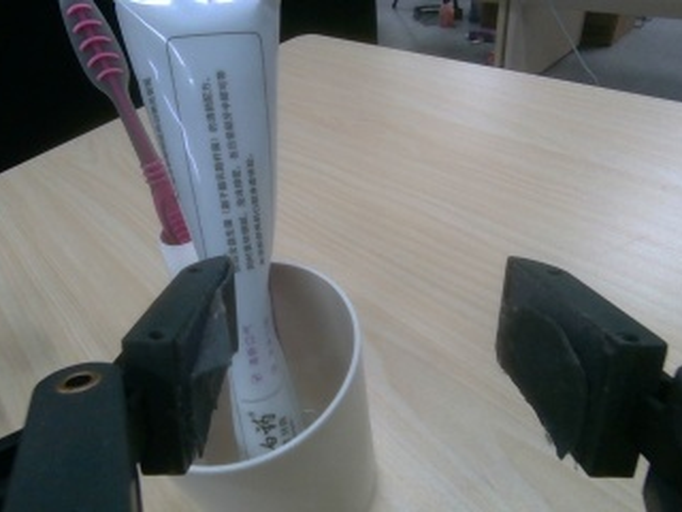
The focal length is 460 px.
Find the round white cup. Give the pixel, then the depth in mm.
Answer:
(301,449), 118 mm

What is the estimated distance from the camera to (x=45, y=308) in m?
0.307

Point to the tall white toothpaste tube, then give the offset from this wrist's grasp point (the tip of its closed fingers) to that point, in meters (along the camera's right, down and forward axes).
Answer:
[218,139], offset (-0.037, -0.037, 0.008)

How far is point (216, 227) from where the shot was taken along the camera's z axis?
0.126m

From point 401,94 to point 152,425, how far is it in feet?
1.464

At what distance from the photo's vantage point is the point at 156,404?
0.068 metres

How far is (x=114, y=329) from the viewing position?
0.933 feet

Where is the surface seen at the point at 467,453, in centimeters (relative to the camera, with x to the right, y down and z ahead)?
(5.5, 8.6, 20.4)

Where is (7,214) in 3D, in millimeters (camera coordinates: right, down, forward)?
(-298, -37, 400)

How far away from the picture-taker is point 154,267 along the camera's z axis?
322 mm

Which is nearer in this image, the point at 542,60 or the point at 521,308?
the point at 521,308

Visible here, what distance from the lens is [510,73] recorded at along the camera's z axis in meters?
0.466

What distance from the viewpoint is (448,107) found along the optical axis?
43.2cm

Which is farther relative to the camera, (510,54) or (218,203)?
(510,54)

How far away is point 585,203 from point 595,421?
278 millimetres

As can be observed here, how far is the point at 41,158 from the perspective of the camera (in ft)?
1.538

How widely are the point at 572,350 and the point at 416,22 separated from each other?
2.839 m

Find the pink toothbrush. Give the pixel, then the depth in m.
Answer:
(124,118), 0.151 m

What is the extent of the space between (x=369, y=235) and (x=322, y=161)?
0.107 metres
